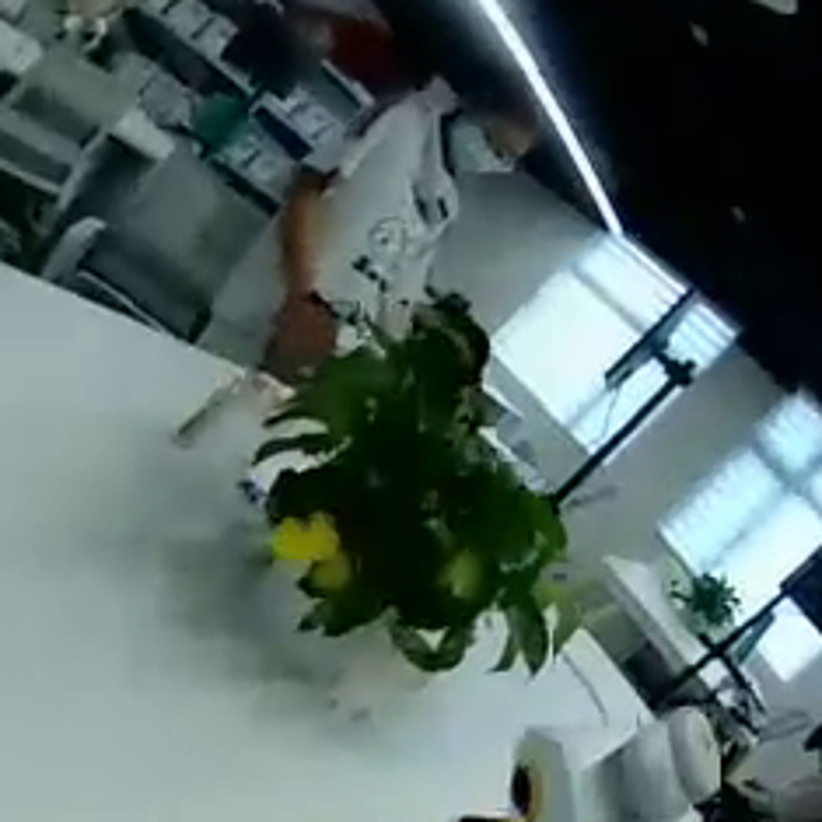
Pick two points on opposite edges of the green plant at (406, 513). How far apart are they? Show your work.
Physical span ≈ 29.4 cm
Opposite edges: (343, 358), (464, 653)
Span in pixels = √((464 - 343)² + (653 - 358)²) = 319 px
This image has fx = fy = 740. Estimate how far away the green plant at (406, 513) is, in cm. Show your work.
Depth = focal length × physical span / span in pixels = 740 × 29.4 / 319 = 68.2 cm
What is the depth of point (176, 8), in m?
4.478
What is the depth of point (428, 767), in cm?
77.4
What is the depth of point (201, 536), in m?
0.792
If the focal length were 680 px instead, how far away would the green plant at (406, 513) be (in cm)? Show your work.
Depth = focal length × physical span / span in pixels = 680 × 29.4 / 319 = 62.7 cm
